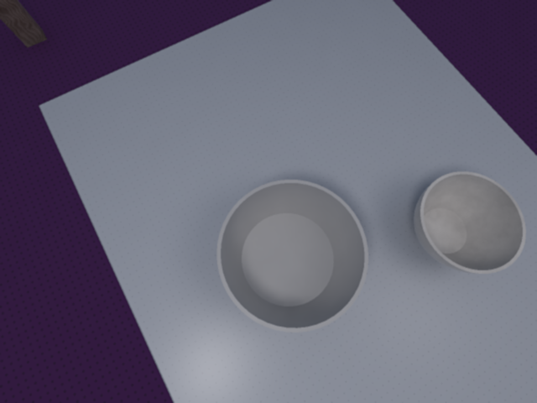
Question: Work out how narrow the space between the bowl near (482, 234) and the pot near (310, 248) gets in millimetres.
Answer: 71

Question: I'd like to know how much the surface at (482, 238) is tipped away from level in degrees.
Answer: 56

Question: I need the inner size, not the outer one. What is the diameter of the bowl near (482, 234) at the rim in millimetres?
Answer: 114

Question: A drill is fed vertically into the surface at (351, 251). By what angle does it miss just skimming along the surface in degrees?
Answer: 13

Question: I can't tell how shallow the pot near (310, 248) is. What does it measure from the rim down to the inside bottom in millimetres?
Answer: 70

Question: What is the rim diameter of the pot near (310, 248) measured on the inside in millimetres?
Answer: 156

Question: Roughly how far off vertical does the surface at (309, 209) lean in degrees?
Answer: 20

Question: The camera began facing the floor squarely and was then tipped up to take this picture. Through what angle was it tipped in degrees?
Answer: 17

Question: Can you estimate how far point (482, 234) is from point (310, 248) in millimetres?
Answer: 222

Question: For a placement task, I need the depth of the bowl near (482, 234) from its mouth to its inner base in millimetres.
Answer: 60

